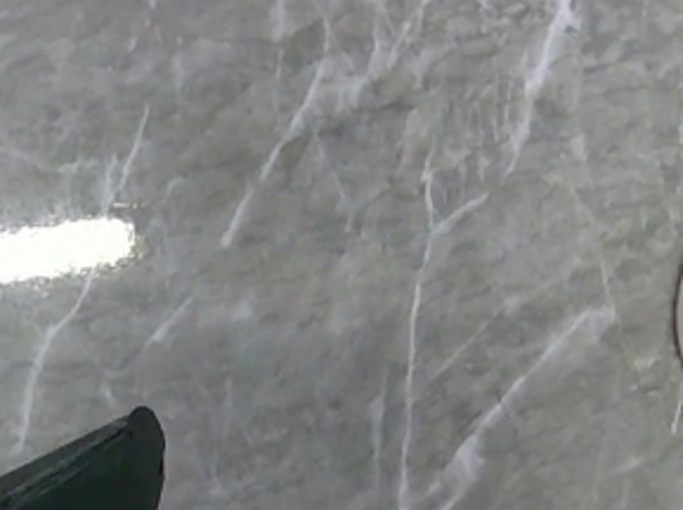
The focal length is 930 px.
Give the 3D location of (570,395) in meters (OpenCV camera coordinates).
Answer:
(0.099, 0.061, 0.389)

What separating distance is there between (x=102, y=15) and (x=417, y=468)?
0.687 ft

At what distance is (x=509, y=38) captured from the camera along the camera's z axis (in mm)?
391

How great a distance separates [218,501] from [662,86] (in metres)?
0.261

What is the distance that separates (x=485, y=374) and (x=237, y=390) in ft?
0.335

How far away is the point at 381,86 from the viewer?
37.8 centimetres

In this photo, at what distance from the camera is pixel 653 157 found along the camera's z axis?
1.325 ft

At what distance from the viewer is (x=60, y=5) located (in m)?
0.353

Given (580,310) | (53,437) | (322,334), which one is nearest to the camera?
(53,437)

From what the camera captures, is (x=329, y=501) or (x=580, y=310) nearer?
(x=329, y=501)

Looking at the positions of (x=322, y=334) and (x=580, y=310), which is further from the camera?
(x=580, y=310)

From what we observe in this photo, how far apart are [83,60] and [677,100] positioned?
0.816 ft

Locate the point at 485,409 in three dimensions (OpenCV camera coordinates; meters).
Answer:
(0.061, 0.065, 0.380)

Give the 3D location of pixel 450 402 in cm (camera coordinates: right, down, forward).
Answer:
(4.5, 6.1, 37.7)

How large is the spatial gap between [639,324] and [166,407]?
8.02 inches

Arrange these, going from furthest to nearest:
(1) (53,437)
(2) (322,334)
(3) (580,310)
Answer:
(3) (580,310), (2) (322,334), (1) (53,437)

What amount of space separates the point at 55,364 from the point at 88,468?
23.0 cm

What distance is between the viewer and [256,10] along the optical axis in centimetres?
36.9

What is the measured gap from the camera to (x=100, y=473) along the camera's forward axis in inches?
5.06

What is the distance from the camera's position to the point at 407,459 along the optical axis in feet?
1.219

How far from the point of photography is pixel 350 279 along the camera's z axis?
371mm

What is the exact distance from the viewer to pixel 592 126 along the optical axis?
398 mm

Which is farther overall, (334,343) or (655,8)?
(655,8)
